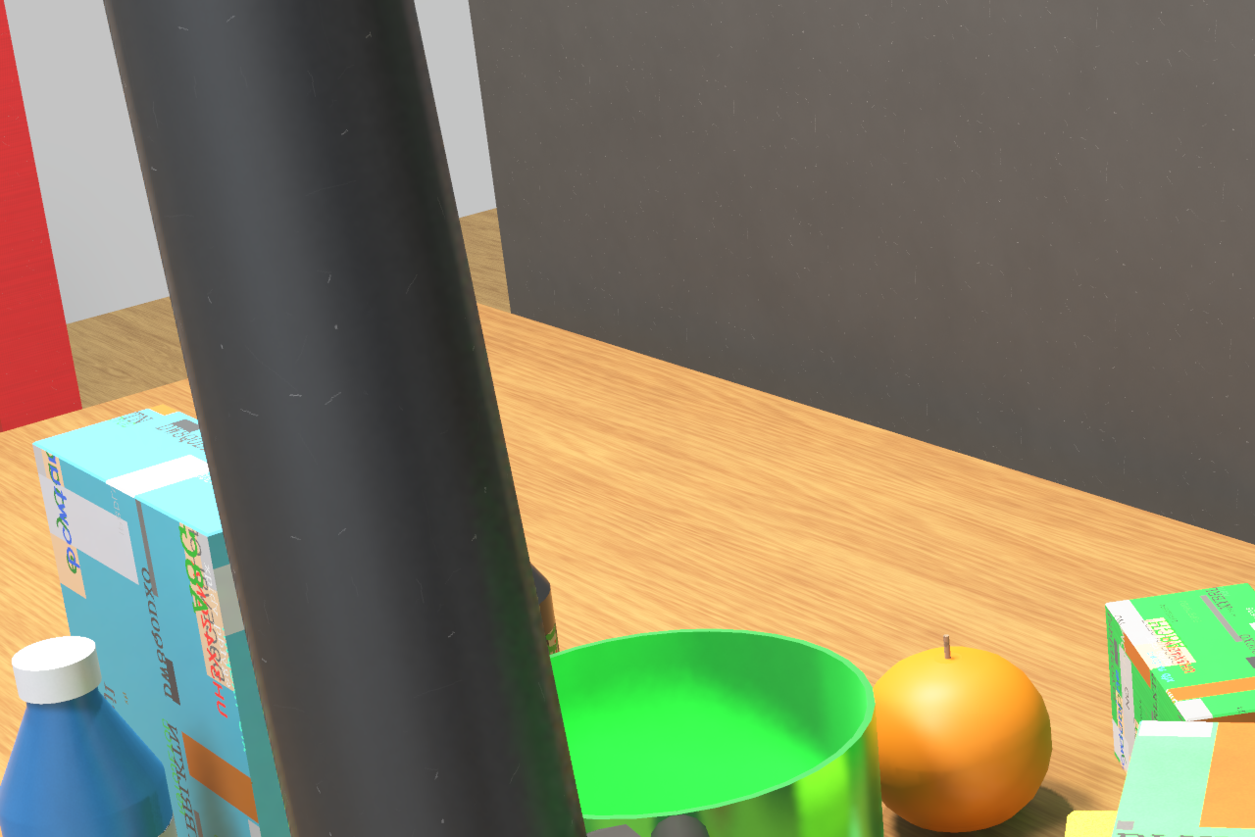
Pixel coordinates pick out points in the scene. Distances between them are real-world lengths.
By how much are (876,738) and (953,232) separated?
2.020 ft

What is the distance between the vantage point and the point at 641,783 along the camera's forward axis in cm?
111.4

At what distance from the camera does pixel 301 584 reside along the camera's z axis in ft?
1.95

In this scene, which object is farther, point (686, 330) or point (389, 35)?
point (686, 330)

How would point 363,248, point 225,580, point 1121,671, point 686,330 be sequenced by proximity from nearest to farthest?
point 363,248 → point 225,580 → point 1121,671 → point 686,330

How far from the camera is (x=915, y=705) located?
42.09 inches

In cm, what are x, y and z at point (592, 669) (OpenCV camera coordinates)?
(-1.5, 10.6, 109.5)

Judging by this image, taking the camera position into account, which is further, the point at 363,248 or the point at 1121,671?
the point at 1121,671

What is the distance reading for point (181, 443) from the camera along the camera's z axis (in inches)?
41.10

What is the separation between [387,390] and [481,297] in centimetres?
477.2

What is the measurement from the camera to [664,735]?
3.637 ft

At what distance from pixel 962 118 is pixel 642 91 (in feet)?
1.10

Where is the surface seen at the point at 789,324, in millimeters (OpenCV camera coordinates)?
(108, -62, 1733)

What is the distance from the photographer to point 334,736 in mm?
600

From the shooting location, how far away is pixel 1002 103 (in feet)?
4.91

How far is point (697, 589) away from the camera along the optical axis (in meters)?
1.39

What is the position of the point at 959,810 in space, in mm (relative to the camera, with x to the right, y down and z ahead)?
(136, 161, 1067)

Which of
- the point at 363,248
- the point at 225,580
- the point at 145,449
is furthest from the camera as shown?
the point at 145,449

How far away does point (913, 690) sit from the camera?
107.4 cm

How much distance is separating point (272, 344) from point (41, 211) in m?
3.20

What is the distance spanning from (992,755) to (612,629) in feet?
1.09

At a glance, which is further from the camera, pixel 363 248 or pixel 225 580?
pixel 225 580

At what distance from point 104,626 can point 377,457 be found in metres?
0.50
